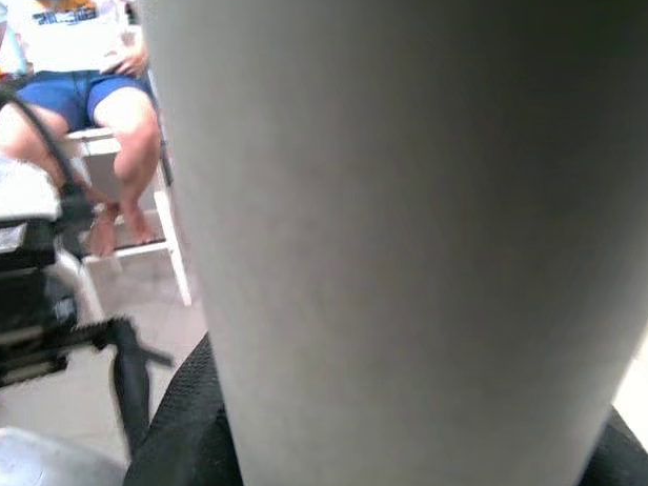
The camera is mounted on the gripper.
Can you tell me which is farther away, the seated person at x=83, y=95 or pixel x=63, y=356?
The seated person at x=83, y=95.

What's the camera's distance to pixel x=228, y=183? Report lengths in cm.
4.7 cm.

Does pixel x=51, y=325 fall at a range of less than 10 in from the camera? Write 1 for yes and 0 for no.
1

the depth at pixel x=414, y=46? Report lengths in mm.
36 mm.

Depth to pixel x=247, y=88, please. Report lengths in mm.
41 mm.

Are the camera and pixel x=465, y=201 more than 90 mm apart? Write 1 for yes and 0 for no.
0

